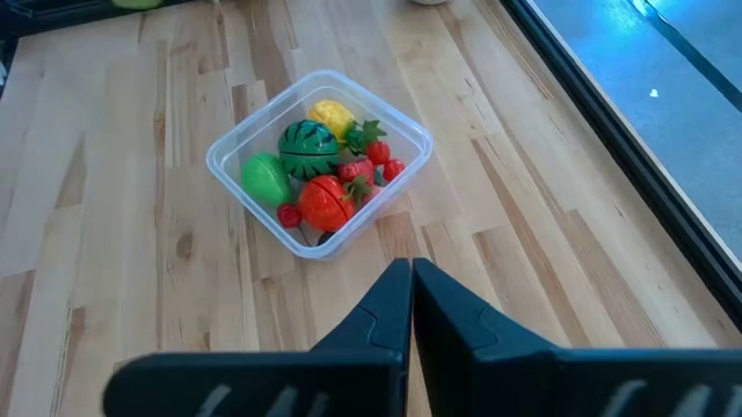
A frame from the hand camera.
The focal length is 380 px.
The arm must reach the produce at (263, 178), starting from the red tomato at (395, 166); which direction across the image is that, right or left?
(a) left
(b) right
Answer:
a
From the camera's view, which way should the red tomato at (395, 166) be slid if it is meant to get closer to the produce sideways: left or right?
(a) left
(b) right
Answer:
a
